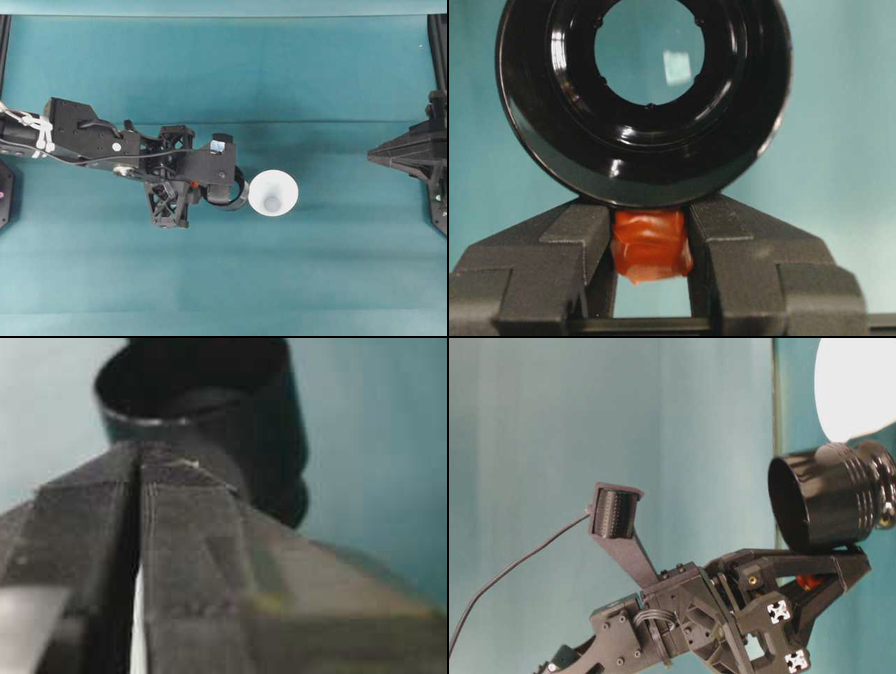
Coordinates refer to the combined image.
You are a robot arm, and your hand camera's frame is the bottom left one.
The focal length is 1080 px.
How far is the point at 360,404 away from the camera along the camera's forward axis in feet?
1.64

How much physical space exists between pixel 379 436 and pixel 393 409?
1.8cm

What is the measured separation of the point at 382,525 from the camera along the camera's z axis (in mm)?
449

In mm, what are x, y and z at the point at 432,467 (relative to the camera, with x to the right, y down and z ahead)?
(90, -17, 466)

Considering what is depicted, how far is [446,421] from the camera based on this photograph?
48.3 cm

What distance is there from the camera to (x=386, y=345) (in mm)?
522

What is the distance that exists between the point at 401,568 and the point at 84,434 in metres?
0.17

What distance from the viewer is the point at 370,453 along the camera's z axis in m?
0.48

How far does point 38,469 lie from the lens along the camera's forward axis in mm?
505

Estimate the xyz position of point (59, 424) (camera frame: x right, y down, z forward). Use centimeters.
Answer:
(-8.0, -4.0, 52.4)

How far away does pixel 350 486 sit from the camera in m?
0.47

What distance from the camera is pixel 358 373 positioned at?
51.3 cm

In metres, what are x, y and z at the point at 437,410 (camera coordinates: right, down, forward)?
(0.097, -0.043, 0.488)

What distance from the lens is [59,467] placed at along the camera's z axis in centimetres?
50.5
